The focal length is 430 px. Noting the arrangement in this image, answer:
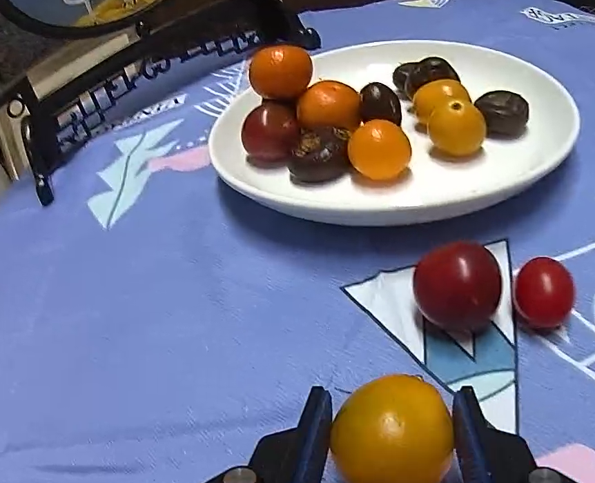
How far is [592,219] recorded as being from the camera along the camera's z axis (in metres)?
0.20

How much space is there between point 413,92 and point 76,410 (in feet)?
0.99

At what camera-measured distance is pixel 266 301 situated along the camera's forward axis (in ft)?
0.71

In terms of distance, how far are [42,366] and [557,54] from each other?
0.53 meters

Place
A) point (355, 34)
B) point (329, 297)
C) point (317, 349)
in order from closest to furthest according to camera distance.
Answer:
point (317, 349)
point (329, 297)
point (355, 34)

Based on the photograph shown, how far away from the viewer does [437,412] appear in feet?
0.34

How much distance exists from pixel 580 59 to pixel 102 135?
21.80 inches

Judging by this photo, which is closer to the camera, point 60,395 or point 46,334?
point 60,395

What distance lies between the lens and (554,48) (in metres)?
0.37

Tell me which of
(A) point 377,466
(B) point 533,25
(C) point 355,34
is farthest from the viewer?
(C) point 355,34

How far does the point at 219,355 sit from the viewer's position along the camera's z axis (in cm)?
20.1

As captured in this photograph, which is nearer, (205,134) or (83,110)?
(205,134)

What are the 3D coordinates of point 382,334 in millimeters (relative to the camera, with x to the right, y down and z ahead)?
(38, 42, 185)

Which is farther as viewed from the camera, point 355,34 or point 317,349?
point 355,34

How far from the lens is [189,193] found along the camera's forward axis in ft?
1.04

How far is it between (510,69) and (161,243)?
30.1cm

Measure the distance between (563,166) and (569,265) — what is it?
0.294 ft

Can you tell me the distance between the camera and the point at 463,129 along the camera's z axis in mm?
234

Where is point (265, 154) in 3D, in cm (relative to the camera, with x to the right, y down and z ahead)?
(-2.3, -5.8, 28.0)

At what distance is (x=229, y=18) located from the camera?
0.51m

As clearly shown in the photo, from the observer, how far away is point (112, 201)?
0.35 meters

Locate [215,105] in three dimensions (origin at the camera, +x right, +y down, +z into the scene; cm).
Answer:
(-9.4, -14.8, 44.3)

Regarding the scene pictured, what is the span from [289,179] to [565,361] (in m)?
0.20
